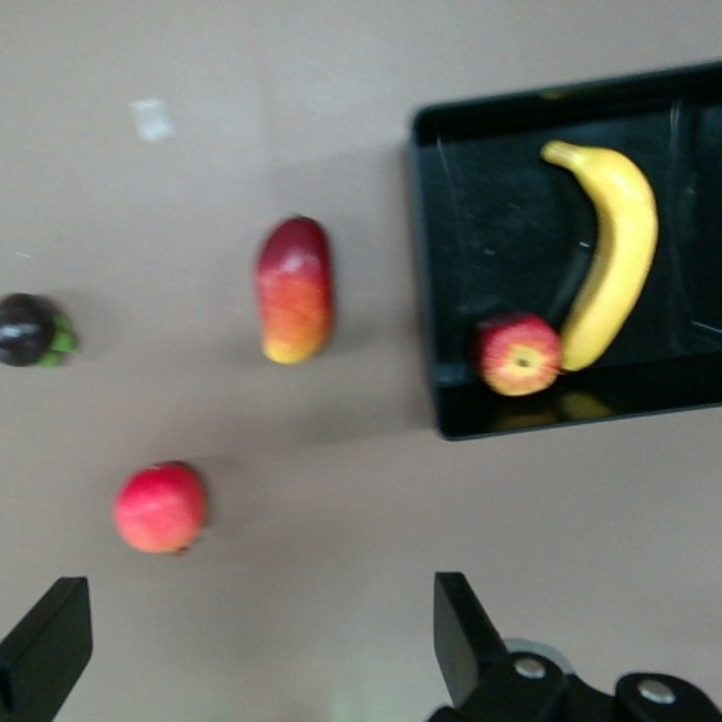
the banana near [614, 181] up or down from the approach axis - up
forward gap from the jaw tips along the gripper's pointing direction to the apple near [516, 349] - 305 mm
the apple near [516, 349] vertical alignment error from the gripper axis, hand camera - up 50 mm
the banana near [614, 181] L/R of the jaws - right
